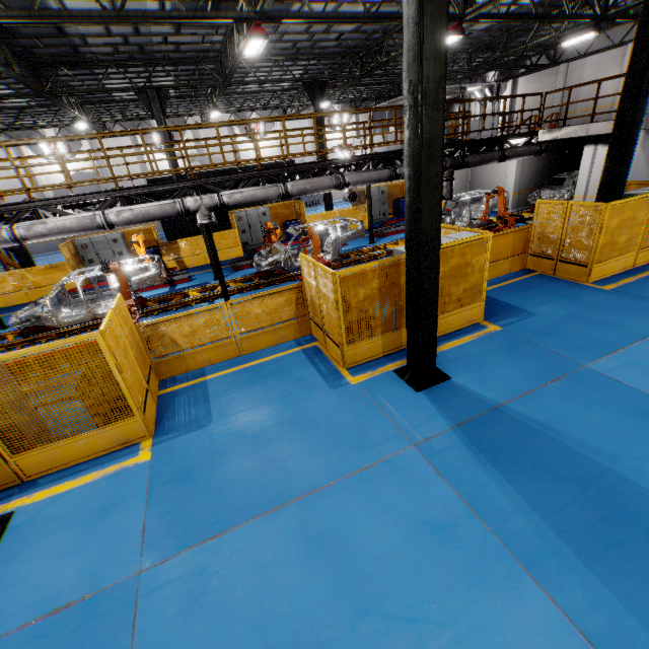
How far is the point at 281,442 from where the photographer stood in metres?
5.53

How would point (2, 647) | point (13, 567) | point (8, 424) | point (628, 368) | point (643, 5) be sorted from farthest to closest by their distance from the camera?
point (643, 5) → point (628, 368) → point (8, 424) → point (13, 567) → point (2, 647)

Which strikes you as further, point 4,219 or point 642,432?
point 4,219

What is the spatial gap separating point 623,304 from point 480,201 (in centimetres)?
1103

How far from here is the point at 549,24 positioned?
51.9ft

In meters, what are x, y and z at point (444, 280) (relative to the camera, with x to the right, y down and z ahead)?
(2.75, -1.01, 7.41)

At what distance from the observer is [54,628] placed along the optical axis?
11.6 ft

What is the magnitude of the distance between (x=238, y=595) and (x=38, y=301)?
1268 cm

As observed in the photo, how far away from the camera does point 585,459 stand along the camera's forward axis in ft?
14.9

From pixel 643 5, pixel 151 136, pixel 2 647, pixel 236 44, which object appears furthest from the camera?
pixel 151 136

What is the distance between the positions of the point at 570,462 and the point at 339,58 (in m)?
21.6

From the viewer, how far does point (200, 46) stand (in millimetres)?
13922

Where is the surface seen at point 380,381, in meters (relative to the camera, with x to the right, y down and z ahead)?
(1.16, 1.18, 6.66)

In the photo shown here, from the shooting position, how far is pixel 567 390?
227 inches

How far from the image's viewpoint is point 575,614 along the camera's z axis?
312cm

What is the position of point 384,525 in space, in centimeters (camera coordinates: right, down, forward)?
(76, 253, 408)

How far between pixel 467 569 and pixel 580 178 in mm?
19065

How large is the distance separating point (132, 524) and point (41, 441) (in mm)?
2313

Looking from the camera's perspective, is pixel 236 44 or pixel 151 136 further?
pixel 151 136

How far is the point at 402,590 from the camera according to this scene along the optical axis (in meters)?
3.46

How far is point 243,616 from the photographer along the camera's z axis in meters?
3.43

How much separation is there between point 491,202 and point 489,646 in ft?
54.4
